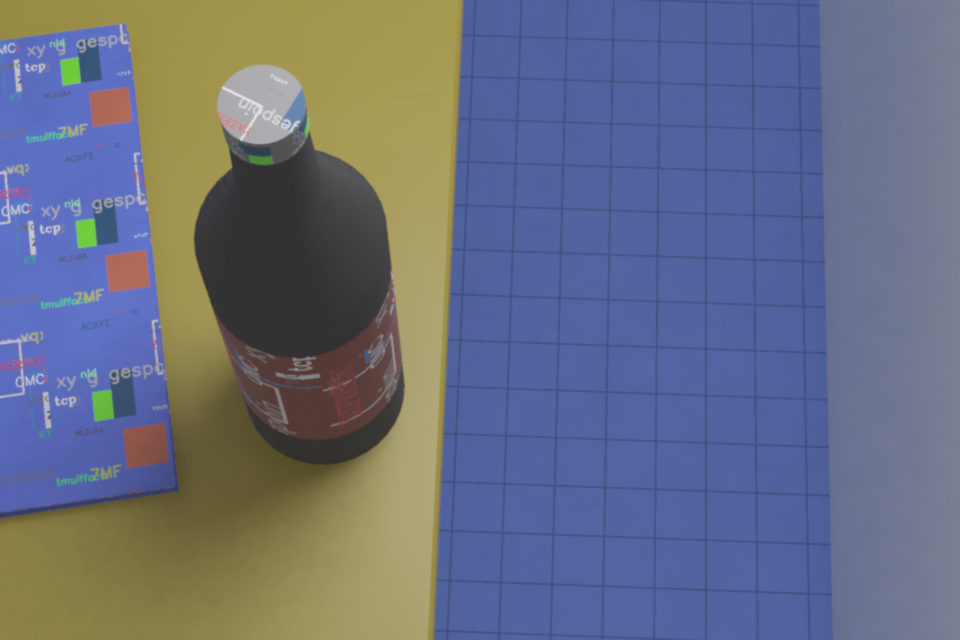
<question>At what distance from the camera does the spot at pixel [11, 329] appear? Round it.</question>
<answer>100 centimeters</answer>
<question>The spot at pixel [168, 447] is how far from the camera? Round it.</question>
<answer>97 centimeters</answer>
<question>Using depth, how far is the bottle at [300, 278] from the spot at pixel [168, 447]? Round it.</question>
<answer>21 centimeters</answer>
